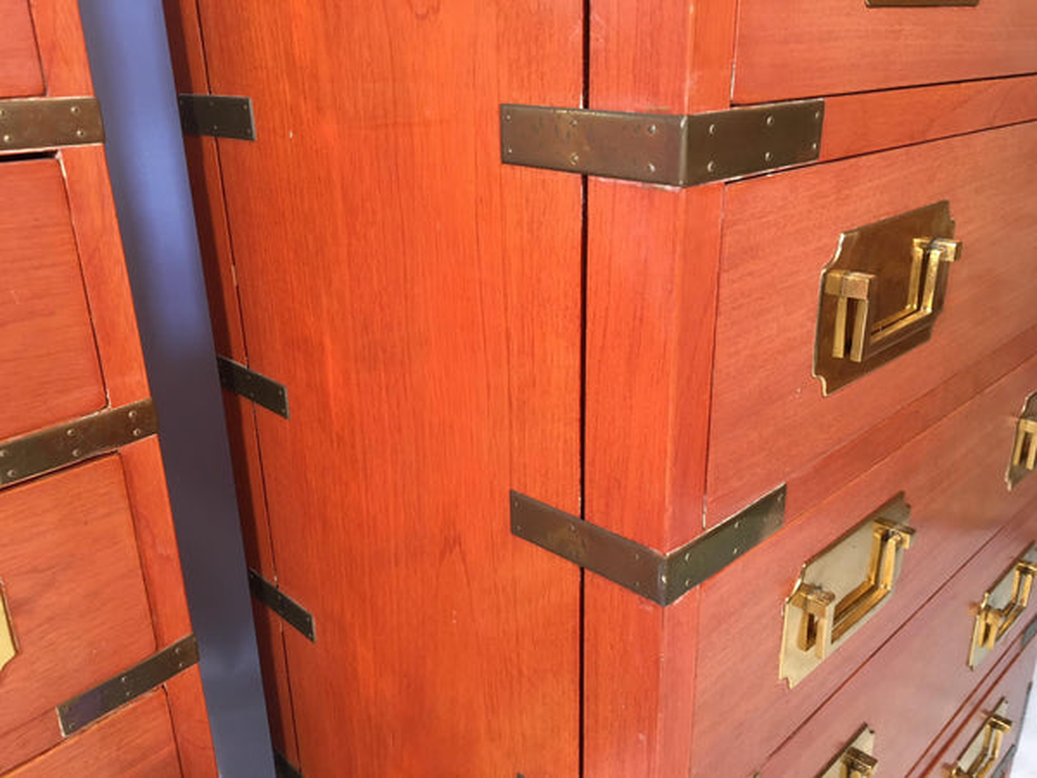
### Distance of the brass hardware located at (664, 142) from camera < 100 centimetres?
Yes.

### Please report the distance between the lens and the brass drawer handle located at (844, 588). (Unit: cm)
About 60.4 centimetres.

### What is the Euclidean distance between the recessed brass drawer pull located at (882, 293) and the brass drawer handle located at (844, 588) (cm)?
Roughly 13.9 centimetres in a straight line.

